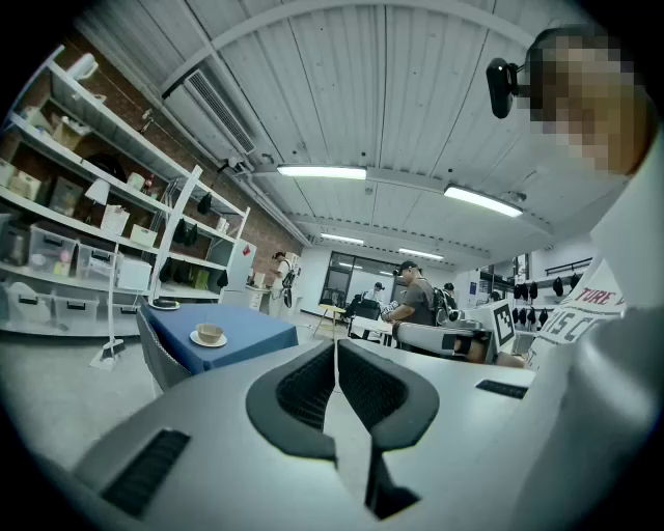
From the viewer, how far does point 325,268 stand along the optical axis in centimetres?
559.9

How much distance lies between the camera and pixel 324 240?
5689mm

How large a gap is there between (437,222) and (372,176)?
6.092 feet

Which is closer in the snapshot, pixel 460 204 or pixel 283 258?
pixel 460 204

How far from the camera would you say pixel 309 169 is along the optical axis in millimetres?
1800

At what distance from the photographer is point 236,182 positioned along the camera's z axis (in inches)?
94.94

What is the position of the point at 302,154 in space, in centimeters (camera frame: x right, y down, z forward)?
(-44.7, -160.0, 201.1)

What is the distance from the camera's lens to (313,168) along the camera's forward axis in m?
1.763

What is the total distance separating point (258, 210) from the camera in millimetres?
3241

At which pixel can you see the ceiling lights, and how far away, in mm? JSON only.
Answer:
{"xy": [322, 173], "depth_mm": 1832}

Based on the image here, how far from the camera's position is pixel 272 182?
288.0cm

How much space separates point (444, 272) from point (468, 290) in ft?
4.007

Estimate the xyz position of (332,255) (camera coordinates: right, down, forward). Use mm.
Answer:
(-15, -263, 5688)

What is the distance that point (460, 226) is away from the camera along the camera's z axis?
104.18 inches

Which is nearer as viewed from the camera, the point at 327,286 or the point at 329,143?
the point at 329,143

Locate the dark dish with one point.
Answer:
(164, 304)

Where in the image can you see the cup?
(209,333)

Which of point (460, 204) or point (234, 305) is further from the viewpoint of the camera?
point (460, 204)

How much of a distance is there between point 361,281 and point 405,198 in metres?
3.459

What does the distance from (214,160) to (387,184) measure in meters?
2.687
